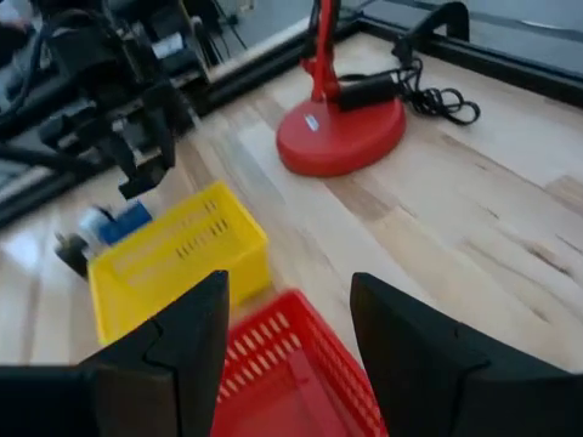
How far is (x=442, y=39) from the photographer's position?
1.755 feet

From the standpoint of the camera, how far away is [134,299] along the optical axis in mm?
380

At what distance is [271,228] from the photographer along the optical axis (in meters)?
0.405

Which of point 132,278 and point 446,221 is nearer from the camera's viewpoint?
point 446,221

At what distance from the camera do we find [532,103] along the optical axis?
414 millimetres

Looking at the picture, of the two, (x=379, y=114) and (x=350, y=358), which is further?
(x=379, y=114)

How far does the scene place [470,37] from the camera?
558mm

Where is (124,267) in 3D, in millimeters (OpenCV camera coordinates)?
(-165, 49, 377)

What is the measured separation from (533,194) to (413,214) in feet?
0.303

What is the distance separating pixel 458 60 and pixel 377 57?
12.5 centimetres

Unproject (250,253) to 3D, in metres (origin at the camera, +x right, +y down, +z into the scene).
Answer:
(-0.032, 0.027, 0.308)

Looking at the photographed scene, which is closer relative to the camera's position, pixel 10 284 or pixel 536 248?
pixel 536 248

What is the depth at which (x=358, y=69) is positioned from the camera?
1.909 ft

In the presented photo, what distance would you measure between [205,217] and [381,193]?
175 mm

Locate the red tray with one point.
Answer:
(284, 353)

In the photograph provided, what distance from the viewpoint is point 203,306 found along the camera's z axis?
8.0 centimetres

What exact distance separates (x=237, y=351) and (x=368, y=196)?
0.664ft

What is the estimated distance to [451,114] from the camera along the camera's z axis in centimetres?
44.0
